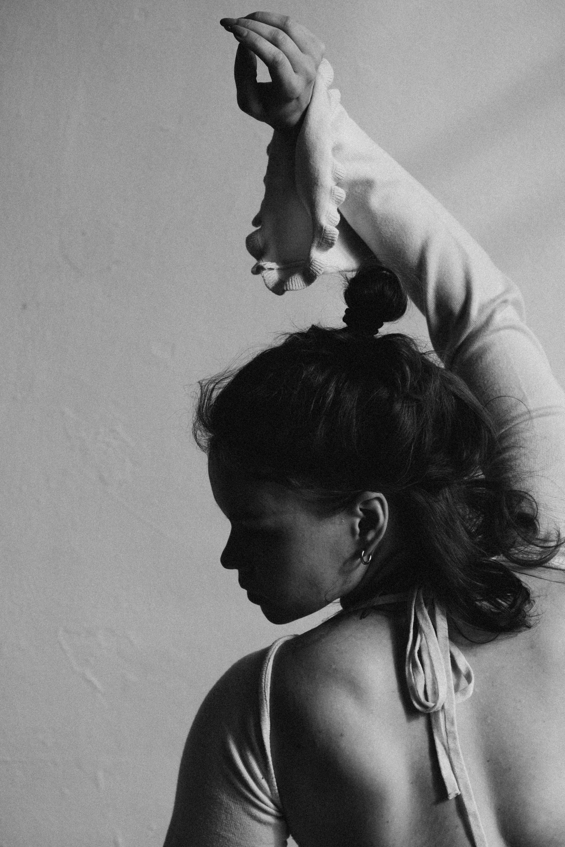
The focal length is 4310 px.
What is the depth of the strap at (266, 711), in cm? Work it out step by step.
Opposite edges: (289, 635), (277, 806)
True span ~ 14.9 cm
Apparent span = sqrt((289 - 277)**2 + (806 - 635)**2) = 171 px
Depth = focal length * true span / apparent span = 4310 * 14.9 / 171 = 375.5 cm
